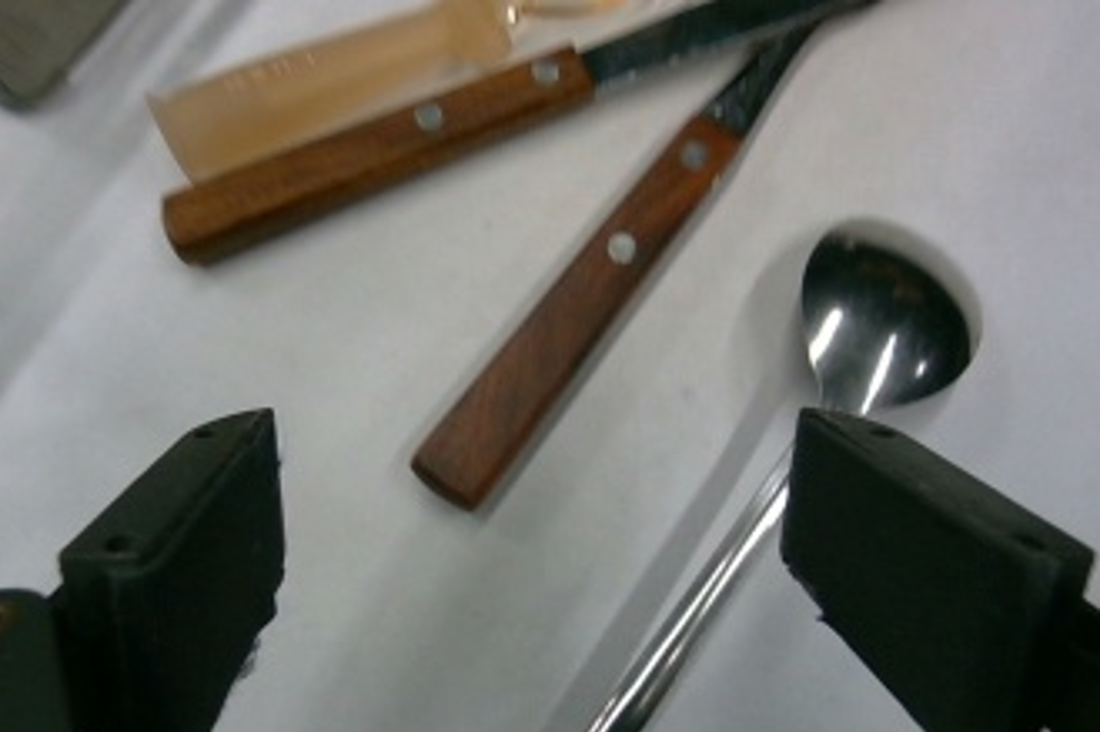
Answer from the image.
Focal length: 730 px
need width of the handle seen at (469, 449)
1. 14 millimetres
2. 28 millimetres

1

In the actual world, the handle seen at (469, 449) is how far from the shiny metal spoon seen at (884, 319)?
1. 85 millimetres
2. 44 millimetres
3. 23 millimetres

1

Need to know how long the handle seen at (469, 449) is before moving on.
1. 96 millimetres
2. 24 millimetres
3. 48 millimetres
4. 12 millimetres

1

